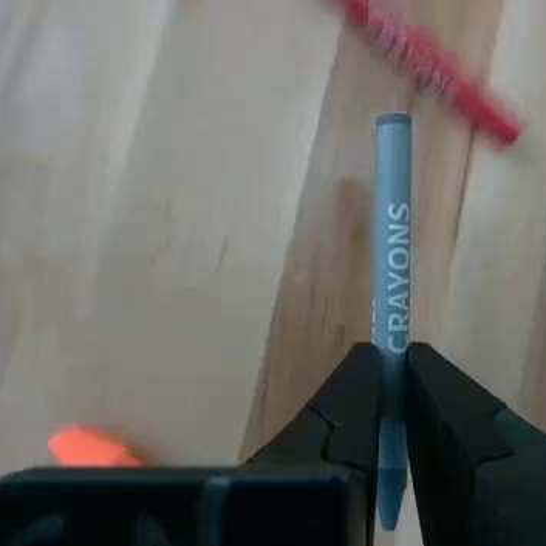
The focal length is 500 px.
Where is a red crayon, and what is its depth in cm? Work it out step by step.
Location: (404, 44)
Opposite edges: (414, 81), (443, 51)
Size in the image = √((443 - 414)² + (81 - 51)²) = 42 px
True size ≈ 1.2 cm
Distance from the camera = focal length × true size / size in the image = 500 × 1.2 / 42 = 14.3 cm
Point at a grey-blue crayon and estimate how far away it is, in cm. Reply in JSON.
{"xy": [392, 208], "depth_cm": 9.5}
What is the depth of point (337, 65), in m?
0.13
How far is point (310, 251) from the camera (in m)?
0.13
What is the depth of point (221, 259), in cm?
12.4
